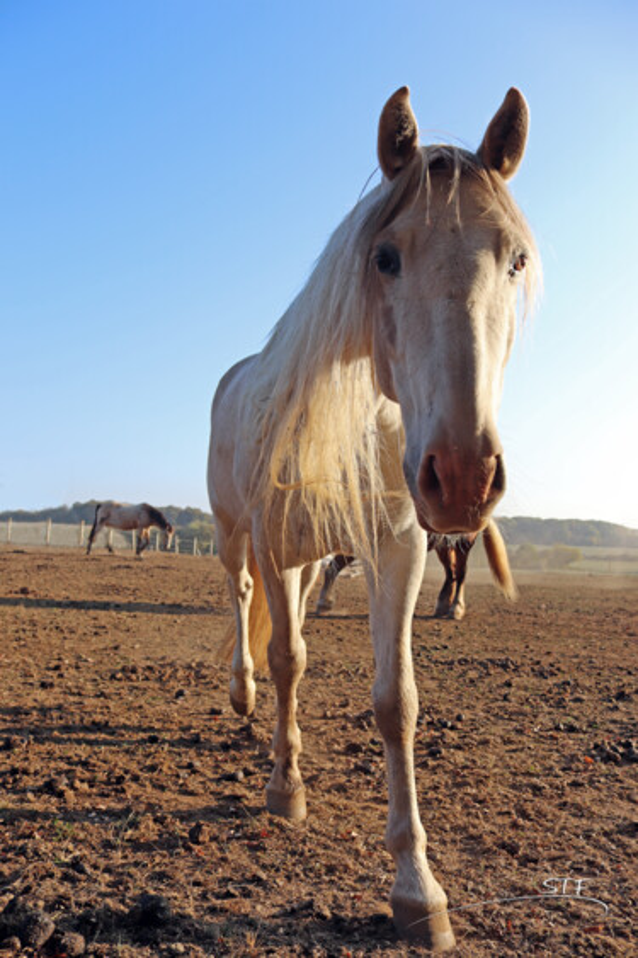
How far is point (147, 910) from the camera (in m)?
1.86
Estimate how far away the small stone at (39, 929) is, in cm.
170.8
